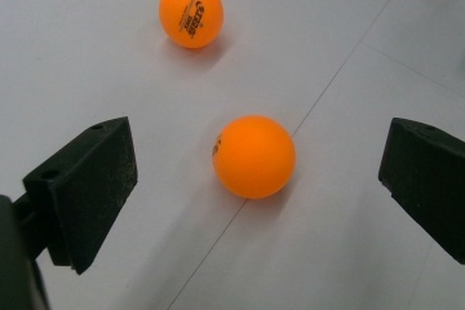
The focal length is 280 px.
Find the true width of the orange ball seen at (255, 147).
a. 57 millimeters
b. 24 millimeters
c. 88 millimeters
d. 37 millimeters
d
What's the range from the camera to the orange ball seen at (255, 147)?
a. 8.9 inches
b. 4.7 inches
b
